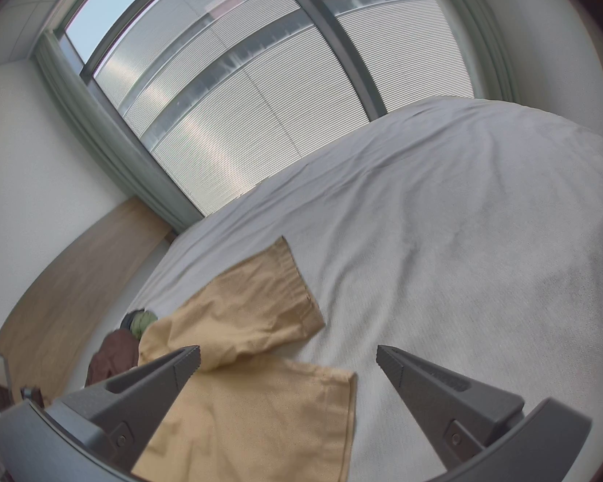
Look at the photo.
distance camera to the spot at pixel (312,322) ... 20.9 cm
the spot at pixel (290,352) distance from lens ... 19.5 cm
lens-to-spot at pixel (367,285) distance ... 21.4 cm
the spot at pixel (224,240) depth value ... 60.2 cm
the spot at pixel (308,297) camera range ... 23.7 cm
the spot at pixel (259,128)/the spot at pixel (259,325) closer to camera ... the spot at pixel (259,325)
